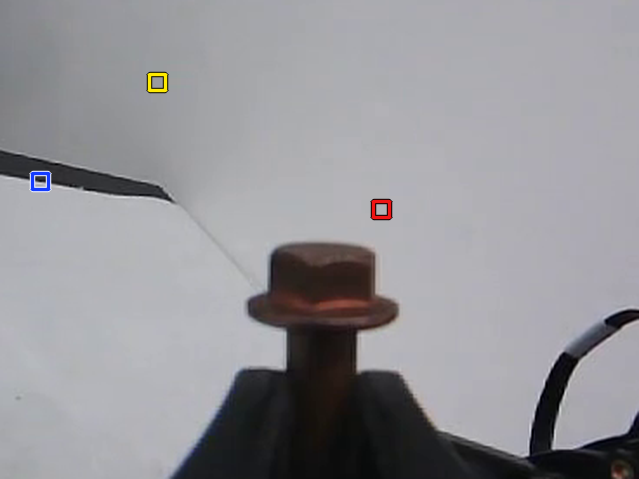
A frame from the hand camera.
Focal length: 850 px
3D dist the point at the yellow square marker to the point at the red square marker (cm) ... 31
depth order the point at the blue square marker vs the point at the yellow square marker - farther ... point at the yellow square marker
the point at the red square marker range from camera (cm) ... 80
